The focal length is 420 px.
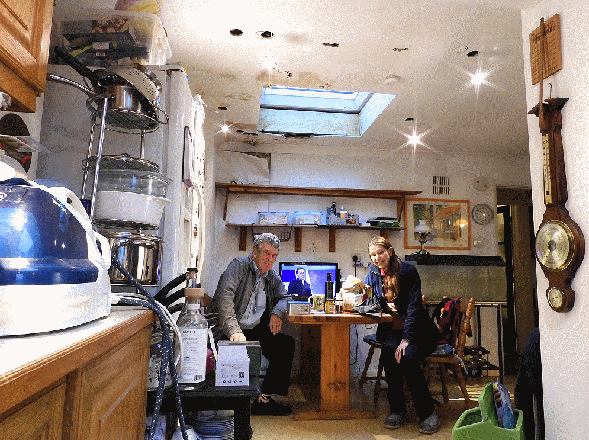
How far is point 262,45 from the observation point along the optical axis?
2.70 m

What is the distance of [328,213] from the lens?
487cm

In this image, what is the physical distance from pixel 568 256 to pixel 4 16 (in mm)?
2105

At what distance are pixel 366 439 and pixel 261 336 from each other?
3.65 feet

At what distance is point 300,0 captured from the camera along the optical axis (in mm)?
2238

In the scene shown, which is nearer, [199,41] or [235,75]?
[199,41]

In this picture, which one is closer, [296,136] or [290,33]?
[290,33]

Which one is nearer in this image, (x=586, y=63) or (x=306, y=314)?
(x=586, y=63)

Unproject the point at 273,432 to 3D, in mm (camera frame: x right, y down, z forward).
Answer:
(-146, 1454, 2844)

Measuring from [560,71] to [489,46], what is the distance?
92cm

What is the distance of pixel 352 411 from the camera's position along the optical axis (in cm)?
316

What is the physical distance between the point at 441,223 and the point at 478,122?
1.40 metres

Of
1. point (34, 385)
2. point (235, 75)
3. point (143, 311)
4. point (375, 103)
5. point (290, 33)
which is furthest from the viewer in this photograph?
point (375, 103)

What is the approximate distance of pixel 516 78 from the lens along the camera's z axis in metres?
3.15

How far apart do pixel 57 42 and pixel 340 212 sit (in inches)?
137

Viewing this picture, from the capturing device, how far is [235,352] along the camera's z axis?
142 centimetres

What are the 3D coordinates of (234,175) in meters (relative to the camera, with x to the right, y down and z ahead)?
(-0.70, -0.52, 4.82)

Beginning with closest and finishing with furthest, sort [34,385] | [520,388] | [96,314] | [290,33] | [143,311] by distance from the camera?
[34,385], [96,314], [143,311], [520,388], [290,33]

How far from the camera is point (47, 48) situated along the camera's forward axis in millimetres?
1261

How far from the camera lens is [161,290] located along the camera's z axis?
1577mm

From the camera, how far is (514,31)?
2.53 metres

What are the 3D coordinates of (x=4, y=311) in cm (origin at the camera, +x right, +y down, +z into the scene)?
(-43, 14, 62)

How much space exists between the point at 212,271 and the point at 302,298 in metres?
1.15
